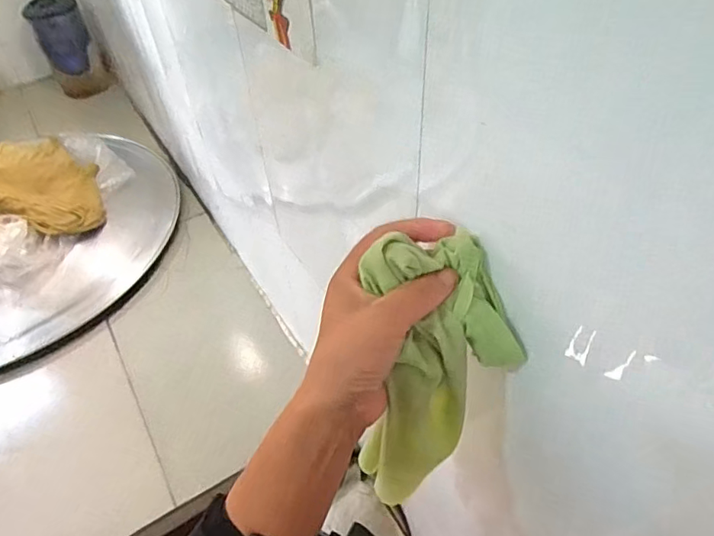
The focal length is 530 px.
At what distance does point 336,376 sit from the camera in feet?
0.972

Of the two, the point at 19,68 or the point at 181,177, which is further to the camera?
the point at 19,68

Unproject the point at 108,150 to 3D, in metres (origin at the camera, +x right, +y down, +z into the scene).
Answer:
(-0.564, -0.268, 1.200)

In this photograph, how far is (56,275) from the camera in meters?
1.017

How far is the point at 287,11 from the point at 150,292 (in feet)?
2.504

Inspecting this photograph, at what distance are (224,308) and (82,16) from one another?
1046 mm

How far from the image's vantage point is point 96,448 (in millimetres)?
838

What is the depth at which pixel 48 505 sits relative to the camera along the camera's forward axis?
78.9 centimetres

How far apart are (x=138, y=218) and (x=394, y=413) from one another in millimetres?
961

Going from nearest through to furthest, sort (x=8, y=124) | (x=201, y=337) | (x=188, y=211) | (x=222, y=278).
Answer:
(x=201, y=337)
(x=222, y=278)
(x=188, y=211)
(x=8, y=124)

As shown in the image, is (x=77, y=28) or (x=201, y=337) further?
(x=77, y=28)

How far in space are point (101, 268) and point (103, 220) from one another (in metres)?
0.115

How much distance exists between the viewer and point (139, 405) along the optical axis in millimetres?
880

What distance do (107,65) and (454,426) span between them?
1631 mm

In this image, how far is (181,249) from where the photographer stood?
1.120m

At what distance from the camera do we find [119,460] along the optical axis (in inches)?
32.27

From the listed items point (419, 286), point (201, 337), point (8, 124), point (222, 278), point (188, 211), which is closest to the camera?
point (419, 286)

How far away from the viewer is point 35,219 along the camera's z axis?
1.045 m

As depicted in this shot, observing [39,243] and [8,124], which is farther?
[8,124]

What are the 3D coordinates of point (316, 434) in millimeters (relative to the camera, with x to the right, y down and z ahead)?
(-23, 93, 295)

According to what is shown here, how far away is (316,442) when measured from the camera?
0.972ft

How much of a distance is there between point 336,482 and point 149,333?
752 millimetres

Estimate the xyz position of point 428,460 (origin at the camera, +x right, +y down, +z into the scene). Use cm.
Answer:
(5.4, 14.5, 39.9)
